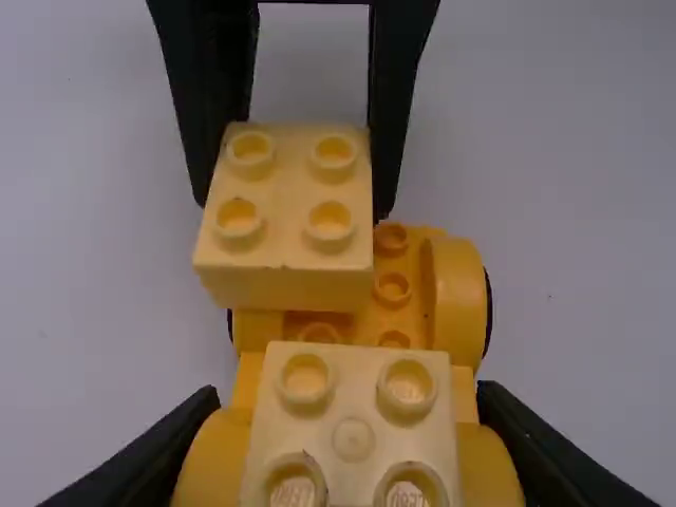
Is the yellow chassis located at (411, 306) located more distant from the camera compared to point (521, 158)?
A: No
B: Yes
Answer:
A
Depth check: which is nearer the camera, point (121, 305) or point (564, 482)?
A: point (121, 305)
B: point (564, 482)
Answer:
B
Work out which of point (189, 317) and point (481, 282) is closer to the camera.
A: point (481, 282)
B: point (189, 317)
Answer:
A
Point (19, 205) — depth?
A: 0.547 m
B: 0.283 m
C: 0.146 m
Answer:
C
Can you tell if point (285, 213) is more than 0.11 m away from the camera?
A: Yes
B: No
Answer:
B
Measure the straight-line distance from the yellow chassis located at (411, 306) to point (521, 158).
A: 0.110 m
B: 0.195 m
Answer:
A
